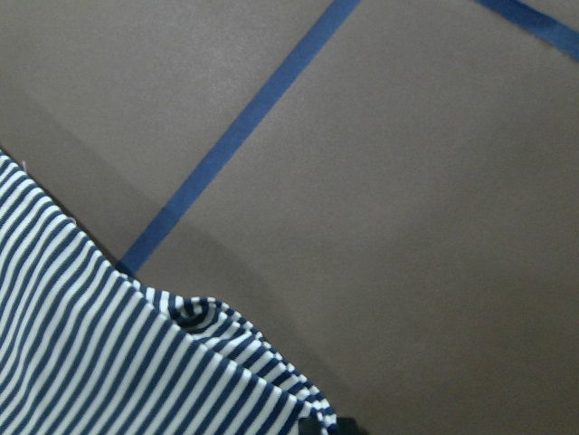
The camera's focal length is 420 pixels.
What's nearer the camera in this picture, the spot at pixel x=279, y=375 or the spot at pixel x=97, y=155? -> The spot at pixel x=279, y=375.
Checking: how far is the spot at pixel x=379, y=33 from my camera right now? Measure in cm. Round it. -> About 18 centimetres.
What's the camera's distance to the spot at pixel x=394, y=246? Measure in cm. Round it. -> About 17 centimetres.
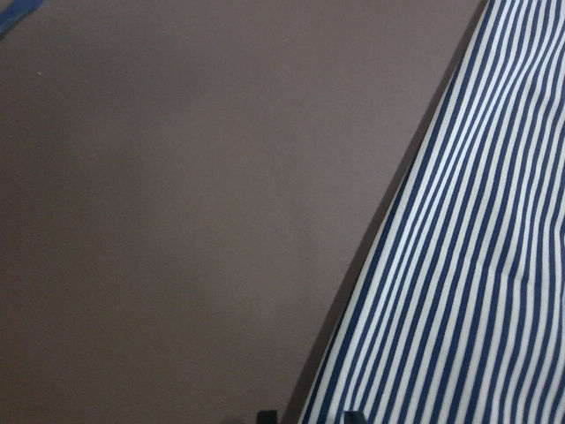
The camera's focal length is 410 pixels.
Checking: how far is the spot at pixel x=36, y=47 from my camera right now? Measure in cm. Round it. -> About 18 centimetres.
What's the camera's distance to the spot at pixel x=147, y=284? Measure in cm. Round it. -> About 17 centimetres.
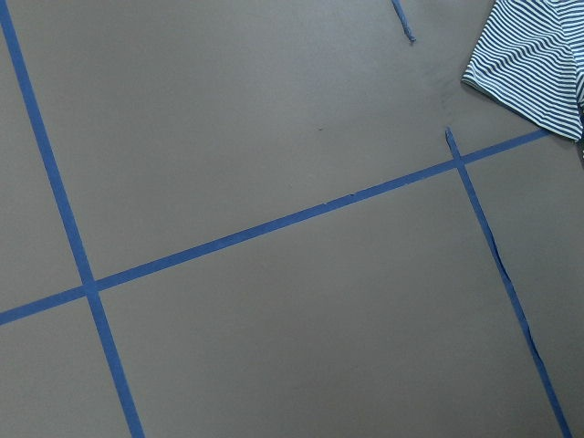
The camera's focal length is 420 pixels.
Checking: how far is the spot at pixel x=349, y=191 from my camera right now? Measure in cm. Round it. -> About 45 centimetres.
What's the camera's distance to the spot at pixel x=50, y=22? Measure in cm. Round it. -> About 41 centimetres.
